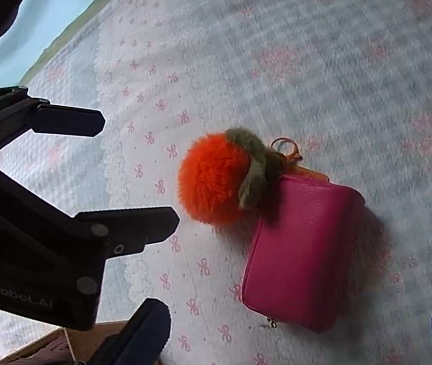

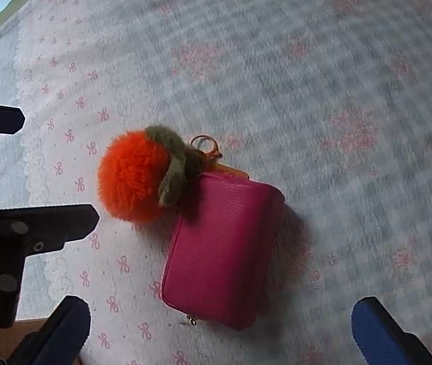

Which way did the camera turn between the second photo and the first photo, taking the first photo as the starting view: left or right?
Right
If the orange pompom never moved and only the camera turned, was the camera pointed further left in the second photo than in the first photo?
No
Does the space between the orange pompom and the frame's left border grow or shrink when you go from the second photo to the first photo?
Grow
